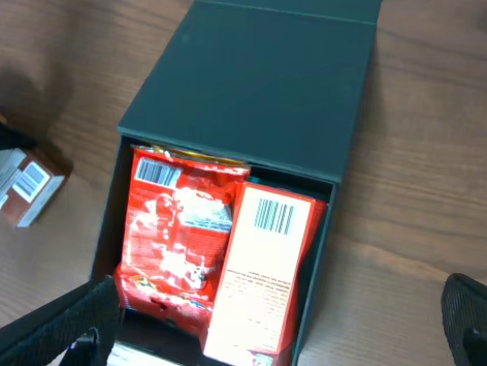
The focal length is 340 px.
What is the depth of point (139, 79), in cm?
38.4
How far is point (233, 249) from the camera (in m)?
0.260
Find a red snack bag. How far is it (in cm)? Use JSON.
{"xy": [181, 237], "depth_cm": 30.1}
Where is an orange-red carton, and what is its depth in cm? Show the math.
Location: (263, 273)
Edge pixels: (221, 268), (296, 286)
Size in pixels = sqrt((296 - 221)^2 + (286 - 268)^2) = 77 px
Actual size ≈ 5.9 cm
Depth = focal length * actual size / size in pixels = 340 * 5.9 / 77 = 26.1 cm
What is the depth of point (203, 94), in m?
0.305
